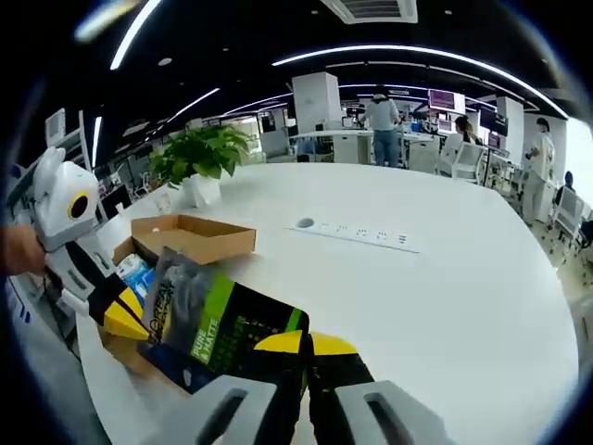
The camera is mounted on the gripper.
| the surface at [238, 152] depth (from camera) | 57.7 cm |
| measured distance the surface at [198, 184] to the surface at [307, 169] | 49.1 cm |
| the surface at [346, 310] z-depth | 24.1 cm |
